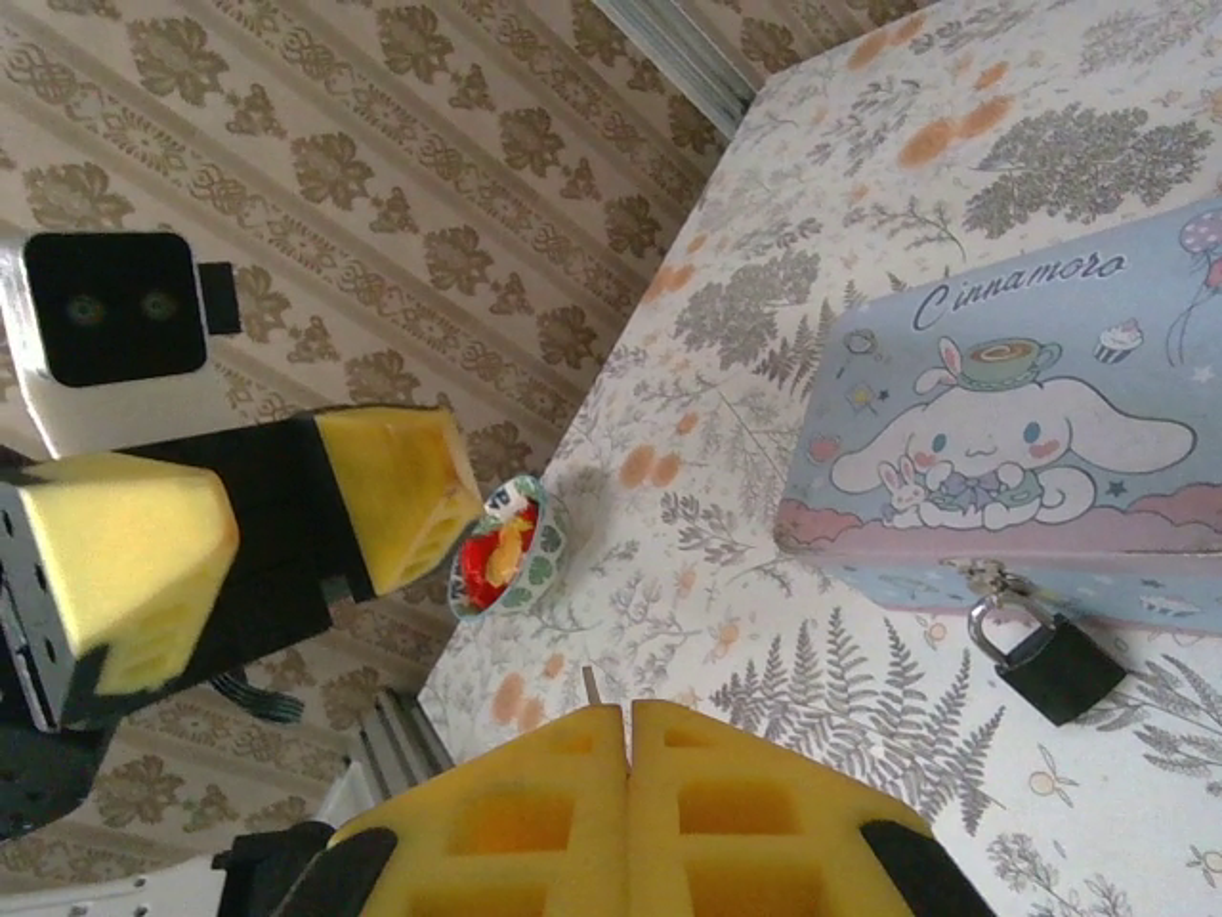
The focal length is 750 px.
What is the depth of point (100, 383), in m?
0.204
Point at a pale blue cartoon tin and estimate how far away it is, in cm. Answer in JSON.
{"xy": [1016, 411], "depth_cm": 26.4}
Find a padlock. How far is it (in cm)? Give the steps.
Location: (1058, 669)
Edges: (981, 601), (1096, 702)
Size in the image = sqrt((1096 - 981)^2 + (702 - 601)^2) = 153 px
Physical size: about 5.1 cm
Depth = focal length * physical size / size in the image = 750 * 5.1 / 153 = 25.0 cm
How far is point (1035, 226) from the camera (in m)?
0.395
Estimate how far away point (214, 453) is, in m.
0.207
